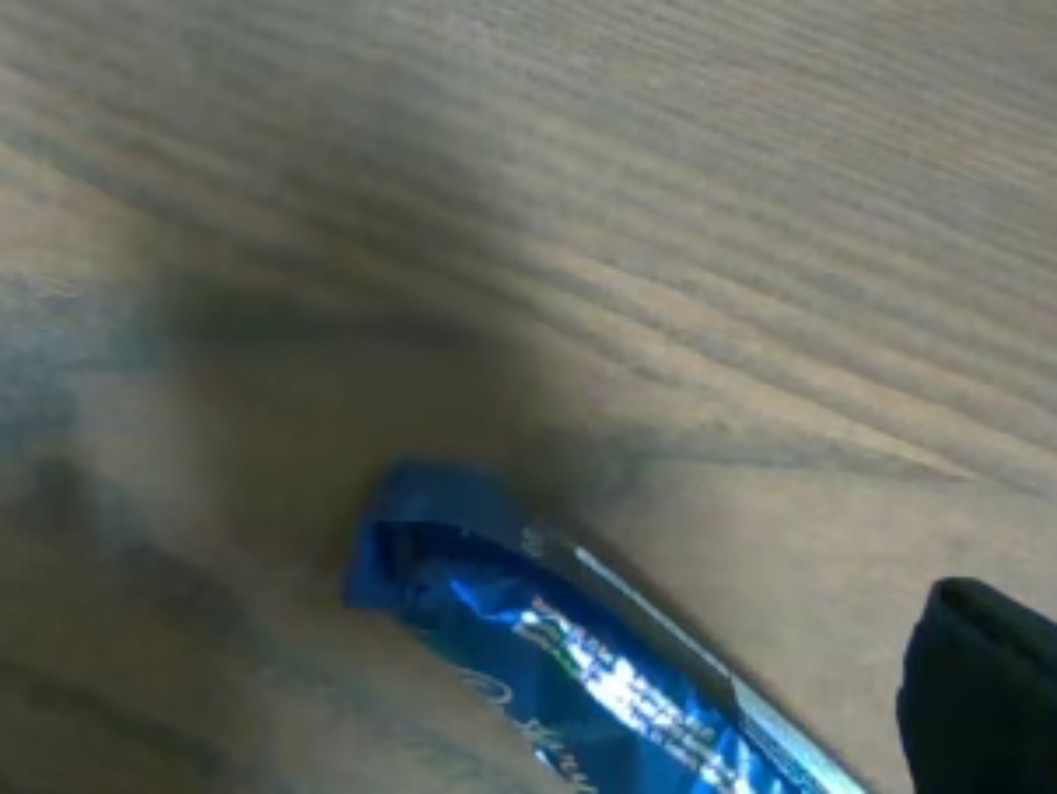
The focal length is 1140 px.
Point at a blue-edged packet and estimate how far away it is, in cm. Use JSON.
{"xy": [701, 774], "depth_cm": 18.0}
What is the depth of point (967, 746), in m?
0.085
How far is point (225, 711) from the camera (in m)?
0.182
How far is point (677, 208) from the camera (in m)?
0.237
